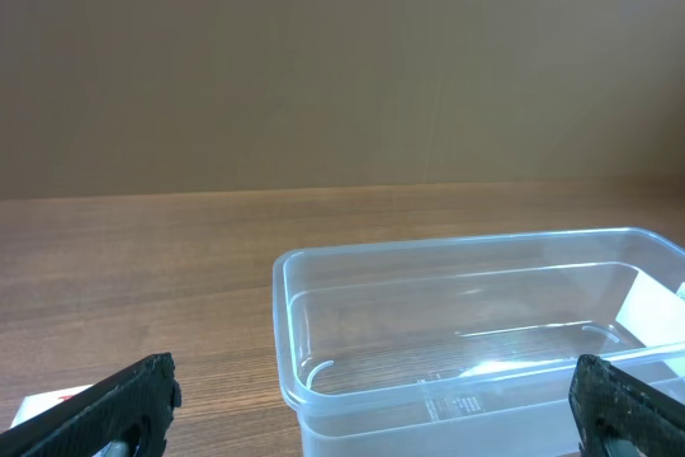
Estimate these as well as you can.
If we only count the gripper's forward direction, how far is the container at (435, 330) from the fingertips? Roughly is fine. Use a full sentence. In the gripper's forward direction, the gap from the tips to the container measures 8 in.
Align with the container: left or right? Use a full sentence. With the gripper as reference, the container sits to the right.
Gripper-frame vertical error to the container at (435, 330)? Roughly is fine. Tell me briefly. The gripper should go 6 in down.
